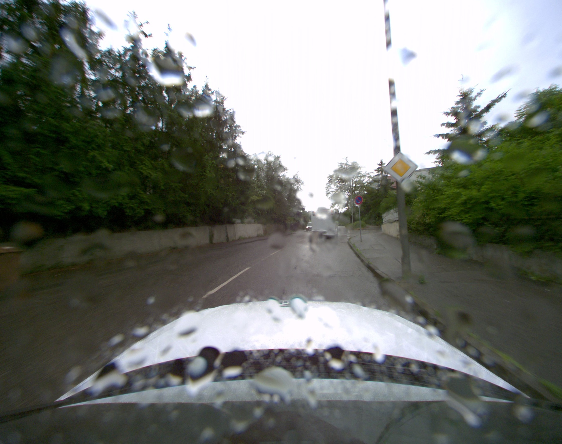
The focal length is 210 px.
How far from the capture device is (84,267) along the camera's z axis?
731 cm

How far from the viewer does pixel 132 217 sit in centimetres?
864

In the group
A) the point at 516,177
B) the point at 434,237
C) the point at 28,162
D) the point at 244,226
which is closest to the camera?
the point at 516,177

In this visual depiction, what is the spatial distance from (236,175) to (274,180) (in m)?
14.4

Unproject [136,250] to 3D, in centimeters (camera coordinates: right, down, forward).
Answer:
(-692, 136, 979)

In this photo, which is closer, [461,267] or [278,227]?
[461,267]

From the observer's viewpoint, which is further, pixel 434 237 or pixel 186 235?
pixel 186 235

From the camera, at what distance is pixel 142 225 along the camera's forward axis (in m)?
10.6

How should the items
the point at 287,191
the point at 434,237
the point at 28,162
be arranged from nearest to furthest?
1. the point at 28,162
2. the point at 434,237
3. the point at 287,191

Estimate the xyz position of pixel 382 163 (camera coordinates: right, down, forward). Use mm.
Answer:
(2217, -1297, 4787)

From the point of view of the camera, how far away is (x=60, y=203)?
5948mm

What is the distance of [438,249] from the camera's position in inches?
312

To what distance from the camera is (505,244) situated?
5.30 metres

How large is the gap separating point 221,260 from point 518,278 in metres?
9.01

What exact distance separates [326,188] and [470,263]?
48.1 m

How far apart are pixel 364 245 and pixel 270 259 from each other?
5.74 meters

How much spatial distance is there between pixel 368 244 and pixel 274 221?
1907 cm

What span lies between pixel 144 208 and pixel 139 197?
1.58ft

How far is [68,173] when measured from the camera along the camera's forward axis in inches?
244

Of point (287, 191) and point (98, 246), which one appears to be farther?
point (287, 191)

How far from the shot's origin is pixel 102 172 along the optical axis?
8141mm

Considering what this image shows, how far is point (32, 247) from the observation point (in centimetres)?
632

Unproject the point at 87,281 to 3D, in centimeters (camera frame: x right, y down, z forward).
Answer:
(-548, 165, 583)
